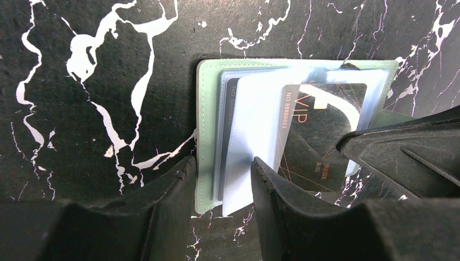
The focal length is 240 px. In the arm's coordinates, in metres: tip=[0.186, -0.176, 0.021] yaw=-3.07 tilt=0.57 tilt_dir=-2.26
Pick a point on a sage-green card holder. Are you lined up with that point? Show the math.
Sage-green card holder: at (211, 68)
Spot straight below the gripper: (222, 160)
Offset right in the picture ≈ -0.004 m
Offset up in the picture ≈ 0.057 m
Picture right, in the arm's axes = (cos(yaw), sin(yaw)) = (cos(-3.07), sin(-3.07)) = (-0.997, -0.072)
Picture up, in the arm's axes = (-sin(yaw), cos(yaw)) = (0.072, -0.997)
Move = offset right × picture right + offset up × picture up = -0.004 × (-0.997, -0.072) + 0.057 × (0.072, -0.997) = (0.008, -0.057) m
Goal = tip + move = (0.186, -0.176) + (0.008, -0.057) = (0.194, -0.233) m
Length of the move = √(0.008² + (-0.057)²) = 0.058 m
Lined up (within 0.02 m)? 0.058 ≥ 0.02, so no
